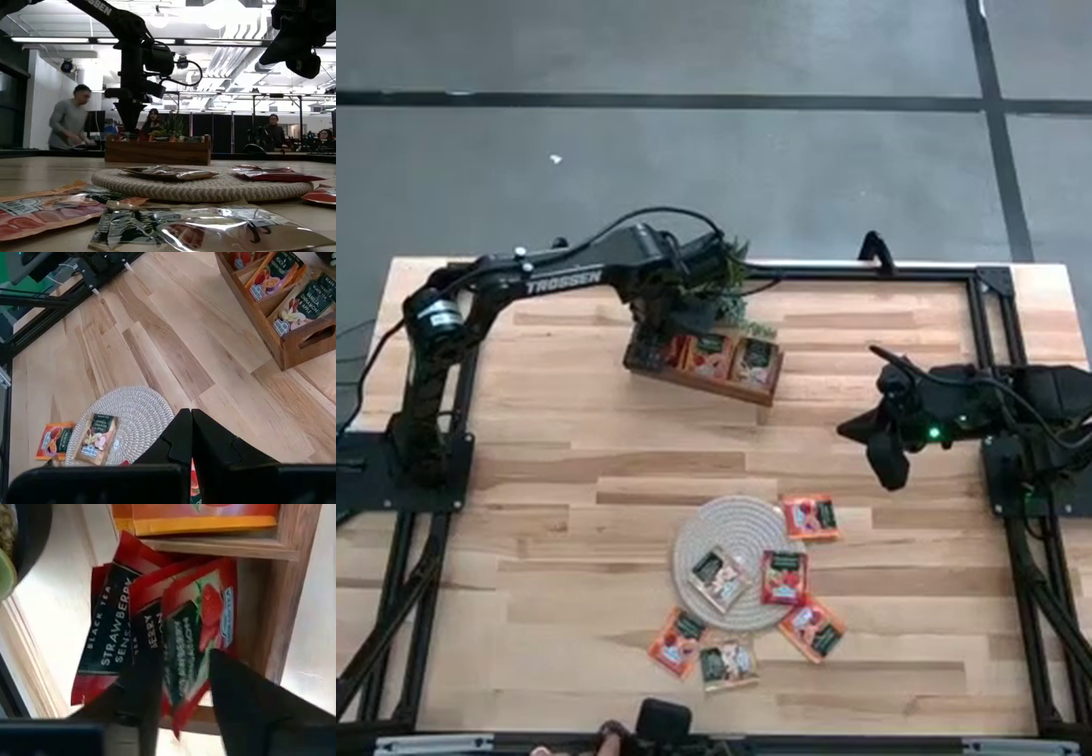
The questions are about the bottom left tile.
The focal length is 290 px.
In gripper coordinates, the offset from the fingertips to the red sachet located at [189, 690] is 0 centimeters to the left, 1 centimeter down and 0 centimeters back.
